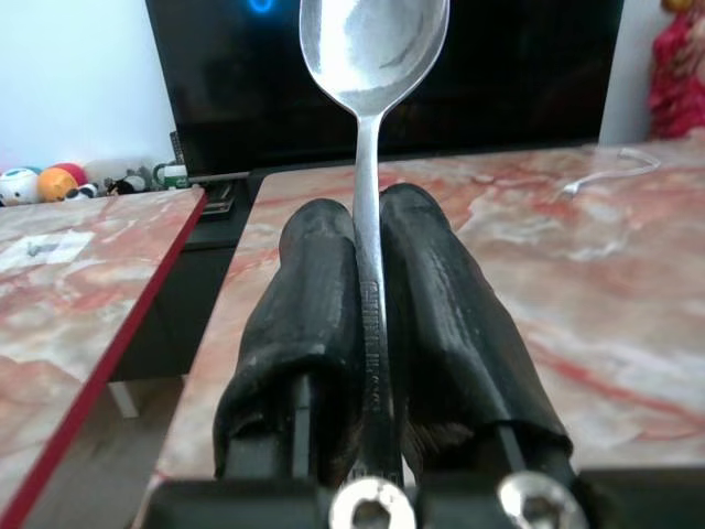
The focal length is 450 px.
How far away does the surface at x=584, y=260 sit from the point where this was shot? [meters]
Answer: 0.396 m
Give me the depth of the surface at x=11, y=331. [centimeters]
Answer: 38.3 cm
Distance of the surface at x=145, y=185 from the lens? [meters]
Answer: 1.232 m
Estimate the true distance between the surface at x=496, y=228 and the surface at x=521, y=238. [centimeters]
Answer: 3.1 cm
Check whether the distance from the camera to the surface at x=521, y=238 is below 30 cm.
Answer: no
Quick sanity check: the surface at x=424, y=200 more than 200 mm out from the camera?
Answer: no
